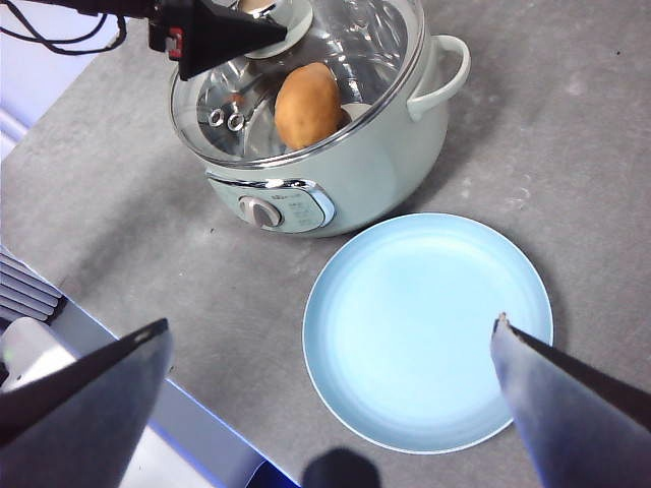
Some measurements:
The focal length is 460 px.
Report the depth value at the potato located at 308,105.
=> Approx. 16.7 inches.
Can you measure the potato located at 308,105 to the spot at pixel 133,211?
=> Approx. 11.8 inches.
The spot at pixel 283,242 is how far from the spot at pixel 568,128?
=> Approx. 11.8 inches.
